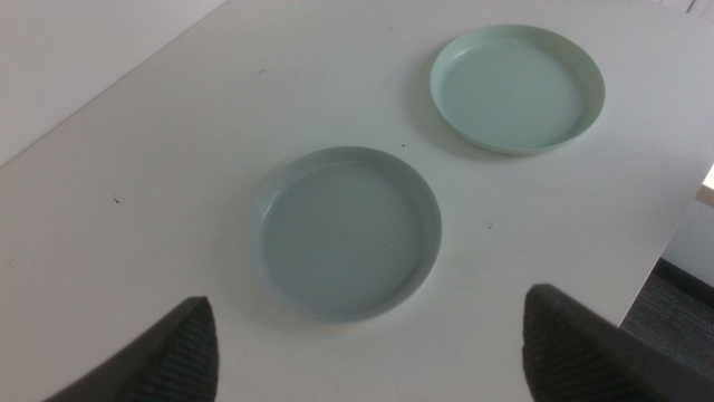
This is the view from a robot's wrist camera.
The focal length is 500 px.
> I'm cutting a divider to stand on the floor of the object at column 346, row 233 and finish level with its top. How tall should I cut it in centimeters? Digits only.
1.9
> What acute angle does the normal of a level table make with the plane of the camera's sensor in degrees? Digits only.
55
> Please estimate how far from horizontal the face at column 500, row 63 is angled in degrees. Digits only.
4
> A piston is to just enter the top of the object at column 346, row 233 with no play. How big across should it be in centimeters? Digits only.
18.1
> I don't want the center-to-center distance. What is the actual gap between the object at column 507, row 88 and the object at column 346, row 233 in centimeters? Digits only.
8.1
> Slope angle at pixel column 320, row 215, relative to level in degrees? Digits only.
3
